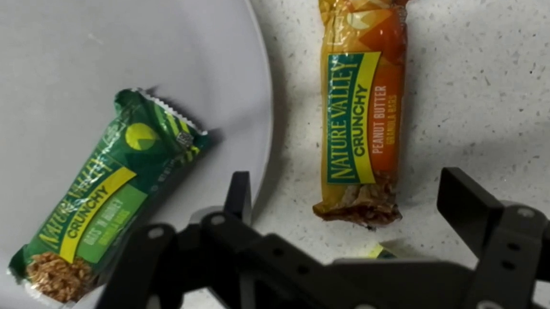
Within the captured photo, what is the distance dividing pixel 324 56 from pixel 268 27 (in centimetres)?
3.6

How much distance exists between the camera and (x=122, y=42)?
18.5cm

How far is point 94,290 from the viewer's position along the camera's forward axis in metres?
0.222

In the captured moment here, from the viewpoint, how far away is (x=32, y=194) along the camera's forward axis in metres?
0.210

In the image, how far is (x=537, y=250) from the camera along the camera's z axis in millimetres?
87

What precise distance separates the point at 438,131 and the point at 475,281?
0.140 m

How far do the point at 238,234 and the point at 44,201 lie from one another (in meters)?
0.165

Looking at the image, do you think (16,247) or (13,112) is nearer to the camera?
(13,112)

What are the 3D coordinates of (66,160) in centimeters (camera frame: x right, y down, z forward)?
(-12.0, 0.3, 20.4)

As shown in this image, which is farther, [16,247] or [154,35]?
[16,247]

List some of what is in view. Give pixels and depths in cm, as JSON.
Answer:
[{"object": "orange bar", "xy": [363, 110], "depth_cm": 17.3}]

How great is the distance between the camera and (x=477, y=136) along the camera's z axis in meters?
0.201

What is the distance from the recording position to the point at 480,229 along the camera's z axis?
12.5 cm

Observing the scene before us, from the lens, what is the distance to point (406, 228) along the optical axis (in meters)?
0.219

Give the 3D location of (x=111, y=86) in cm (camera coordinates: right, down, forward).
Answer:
(-8.9, -3.7, 19.2)

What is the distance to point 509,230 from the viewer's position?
96 mm

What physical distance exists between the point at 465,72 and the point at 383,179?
0.250 ft
